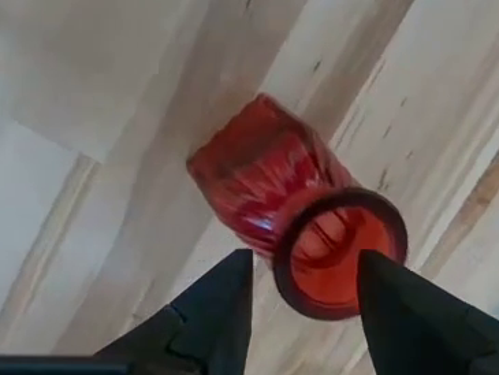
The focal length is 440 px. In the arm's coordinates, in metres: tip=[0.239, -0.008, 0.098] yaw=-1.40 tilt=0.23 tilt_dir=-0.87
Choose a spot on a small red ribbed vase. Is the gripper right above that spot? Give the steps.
Small red ribbed vase: pixel (285, 195)
Going straight down, the gripper lands at: (299, 253)
Error right in the image: about 0.000 m
Error up in the image: about 0.012 m
Image right, in the arm's axes = (cos(yaw), sin(yaw)) = (cos(-1.40), sin(-1.40)) = (0.170, -0.985)
Image up, in the arm's axes = (-sin(yaw), cos(yaw)) = (0.985, 0.170)
Move = error right * image right + error up * image up = 0.000 * (0.170, -0.985) + 0.012 * (0.985, 0.170) = (0.012, 0.002) m
New position = tip + move = (0.239, -0.008) + (0.012, 0.002) = (0.251, -0.006) m
Length of the move = sqrt(0.012^2 + 0.002^2) = 0.012 m
Lined up (within 0.02 m)? 0.012 < 0.02, so yes
